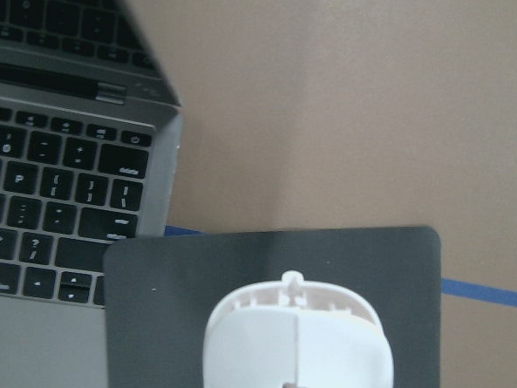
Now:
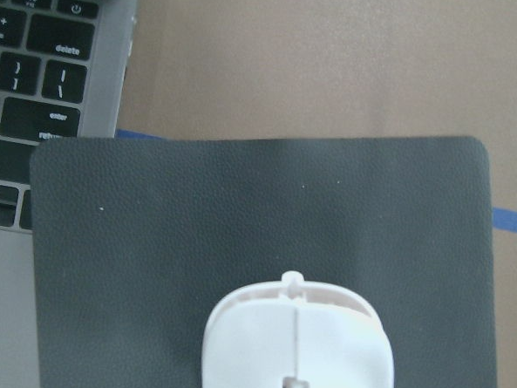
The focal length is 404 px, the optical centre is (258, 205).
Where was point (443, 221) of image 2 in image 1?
[404, 290]
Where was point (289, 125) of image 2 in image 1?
[293, 221]
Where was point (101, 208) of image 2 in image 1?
[153, 289]
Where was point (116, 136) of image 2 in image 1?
[165, 234]
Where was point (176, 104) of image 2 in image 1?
[209, 207]
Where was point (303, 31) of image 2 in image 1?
[304, 150]
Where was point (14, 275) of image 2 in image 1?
[91, 339]
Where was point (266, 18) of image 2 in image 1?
[276, 141]
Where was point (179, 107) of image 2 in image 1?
[211, 209]
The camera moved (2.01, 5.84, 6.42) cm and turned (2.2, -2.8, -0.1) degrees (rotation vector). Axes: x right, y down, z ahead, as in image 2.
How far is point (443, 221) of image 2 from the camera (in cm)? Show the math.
In image 1: (404, 290)
Lens distortion: small
Corrected for the turn = (404, 290) rotated by (-2.2, 2.8, 0.1) degrees = (428, 308)
Parallax in y = 308 − 221 = 87 px
Pixels from centre = 308 − 205 = 103 px
Depth = (focal length × move down − pixels from centre × move ahead) ÷ parallax = (404 × 5.84 − 103 × 6.42) ÷ 87 = (2359.36 − 661.26) ÷ 87 = 1698.1 ÷ 87 = 19.5 cm
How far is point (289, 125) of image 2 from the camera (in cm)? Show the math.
In image 1: (293, 221)
Lens distortion: small
Corrected for the turn = (293, 221) rotated by (-2.2, 2.8, 0.1) degrees = (313, 237)
Parallax in y = 237 − 125 = 112 px
Pixels from centre = 237 − 205 = 32 px
Depth = (focal length × move down − pixels from centre × move ahead) ÷ parallax = (404 × 5.84 − 32 × 6.42) ÷ 112 = (2359.36 − 205.44) ÷ 112 = 2153.92 ÷ 112 = 19.2 cm
